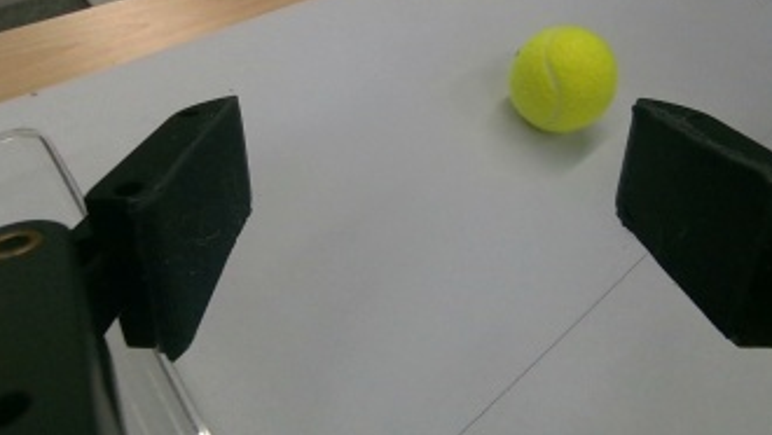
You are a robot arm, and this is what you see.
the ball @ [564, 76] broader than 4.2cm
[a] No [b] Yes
b
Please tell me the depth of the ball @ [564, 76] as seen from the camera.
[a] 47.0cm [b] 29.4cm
b
